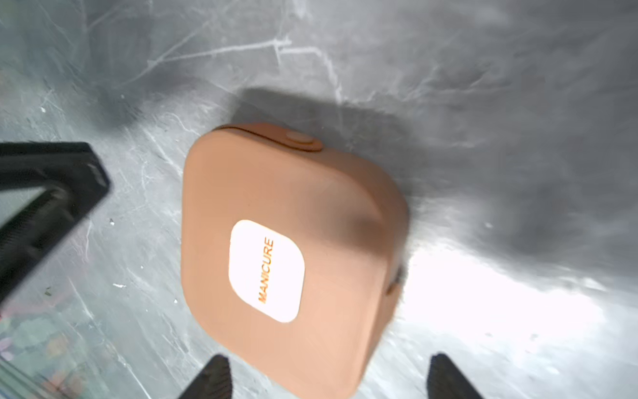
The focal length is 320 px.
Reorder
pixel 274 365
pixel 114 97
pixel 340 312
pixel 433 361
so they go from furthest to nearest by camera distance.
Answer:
pixel 114 97
pixel 274 365
pixel 340 312
pixel 433 361

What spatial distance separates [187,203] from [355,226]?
0.09 m

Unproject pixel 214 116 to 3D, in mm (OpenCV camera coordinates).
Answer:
(-55, -41, 170)

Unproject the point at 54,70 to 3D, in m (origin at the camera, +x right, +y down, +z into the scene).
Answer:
(-0.194, -0.088, 0.231)

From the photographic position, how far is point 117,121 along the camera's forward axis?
0.689ft

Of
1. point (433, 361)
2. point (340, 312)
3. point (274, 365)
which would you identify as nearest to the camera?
point (433, 361)

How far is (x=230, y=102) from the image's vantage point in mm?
163

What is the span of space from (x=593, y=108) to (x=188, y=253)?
6.77 inches

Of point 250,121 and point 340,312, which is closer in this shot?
point 340,312

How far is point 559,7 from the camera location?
0.322ft

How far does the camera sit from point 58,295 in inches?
12.58

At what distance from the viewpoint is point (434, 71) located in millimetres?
118

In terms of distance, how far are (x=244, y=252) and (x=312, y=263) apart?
1.36 inches

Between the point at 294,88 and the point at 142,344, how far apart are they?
235mm

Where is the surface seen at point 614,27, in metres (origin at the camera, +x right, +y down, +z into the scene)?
(0.085, -0.047, 0.094)

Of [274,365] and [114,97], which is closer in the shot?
[274,365]

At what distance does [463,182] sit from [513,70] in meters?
0.04

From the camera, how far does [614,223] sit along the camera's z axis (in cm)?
10.6

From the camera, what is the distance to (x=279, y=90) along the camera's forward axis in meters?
0.15

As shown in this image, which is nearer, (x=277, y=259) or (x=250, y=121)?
(x=277, y=259)

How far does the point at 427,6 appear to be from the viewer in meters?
0.11

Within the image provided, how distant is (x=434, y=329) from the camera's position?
143mm

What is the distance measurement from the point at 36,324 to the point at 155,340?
0.23 m
